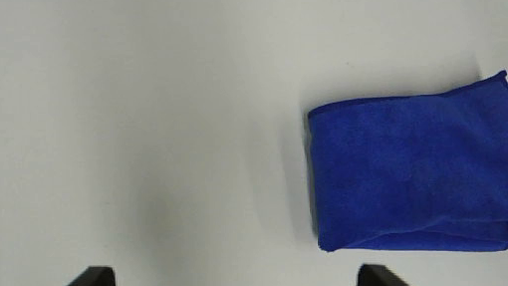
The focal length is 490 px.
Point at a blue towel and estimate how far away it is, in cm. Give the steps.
Position in the image: (441, 170)
Edge pixels: (425, 95), (439, 249)
Apparent size = sqrt((439 - 425)**2 + (249 - 95)**2) = 155 px
Physical size ~ 12.6 cm
Depth = focal length * physical size / apparent size = 490 * 12.6 / 155 = 39.8 cm
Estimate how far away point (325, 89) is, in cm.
40.8
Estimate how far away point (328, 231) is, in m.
0.38
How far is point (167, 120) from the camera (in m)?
0.39
